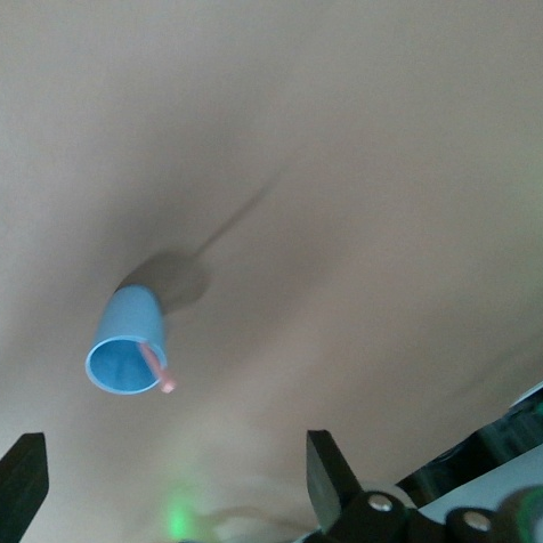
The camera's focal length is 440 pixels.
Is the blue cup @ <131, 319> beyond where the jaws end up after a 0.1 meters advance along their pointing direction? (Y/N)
Y.
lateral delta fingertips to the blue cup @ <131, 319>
60 millimeters to the left.
